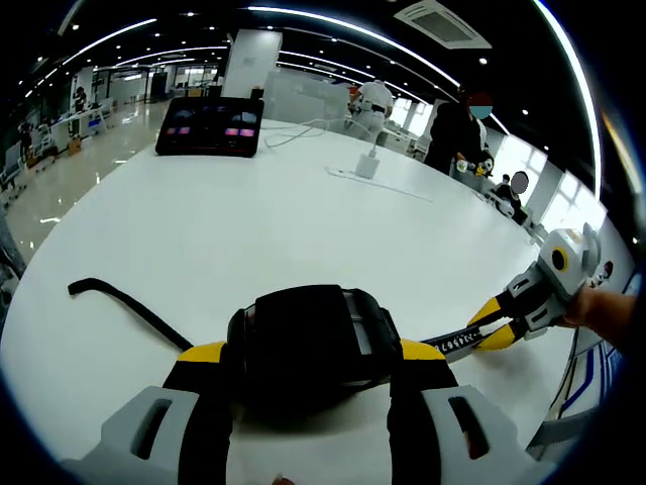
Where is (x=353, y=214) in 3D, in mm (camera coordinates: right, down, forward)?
(55, -47, 319)

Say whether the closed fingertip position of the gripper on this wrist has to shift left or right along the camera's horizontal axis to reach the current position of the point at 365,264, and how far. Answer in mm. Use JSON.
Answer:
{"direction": "right", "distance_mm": 51}

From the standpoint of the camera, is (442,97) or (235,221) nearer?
(235,221)

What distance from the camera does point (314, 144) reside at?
2.026ft

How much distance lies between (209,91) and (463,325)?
5.270m

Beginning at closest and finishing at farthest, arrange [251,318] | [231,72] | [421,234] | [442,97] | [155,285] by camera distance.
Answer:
[251,318], [155,285], [421,234], [231,72], [442,97]

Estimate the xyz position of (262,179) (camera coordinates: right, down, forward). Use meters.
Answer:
(-0.090, -0.110, 0.334)

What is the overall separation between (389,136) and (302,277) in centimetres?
316.6

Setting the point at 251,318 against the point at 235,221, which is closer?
the point at 251,318

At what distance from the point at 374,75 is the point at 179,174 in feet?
20.913

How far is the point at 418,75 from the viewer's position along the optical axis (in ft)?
11.871

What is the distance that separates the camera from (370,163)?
446 millimetres

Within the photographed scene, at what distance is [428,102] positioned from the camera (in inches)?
178.38

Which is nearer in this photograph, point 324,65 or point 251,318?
point 251,318

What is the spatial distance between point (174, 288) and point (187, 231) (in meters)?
0.075

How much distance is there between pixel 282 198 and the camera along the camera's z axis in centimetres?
30.0

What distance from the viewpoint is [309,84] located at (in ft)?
2.919

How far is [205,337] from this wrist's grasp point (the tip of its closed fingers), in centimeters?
8.4

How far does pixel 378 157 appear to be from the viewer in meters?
0.752

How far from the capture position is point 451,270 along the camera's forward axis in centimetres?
28.2

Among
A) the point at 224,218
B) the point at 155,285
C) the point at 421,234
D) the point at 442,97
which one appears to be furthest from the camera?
the point at 442,97

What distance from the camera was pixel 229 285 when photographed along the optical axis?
0.168 meters

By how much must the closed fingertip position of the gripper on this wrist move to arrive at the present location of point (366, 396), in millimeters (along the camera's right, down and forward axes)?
(32, 50, 8)

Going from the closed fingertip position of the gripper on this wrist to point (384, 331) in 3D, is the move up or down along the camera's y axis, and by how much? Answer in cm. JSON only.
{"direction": "up", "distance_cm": 2.4}

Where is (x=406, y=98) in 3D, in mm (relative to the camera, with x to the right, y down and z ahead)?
(2608, -4322, 4767)

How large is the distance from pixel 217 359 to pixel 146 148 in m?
0.536

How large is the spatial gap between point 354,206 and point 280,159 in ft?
0.684
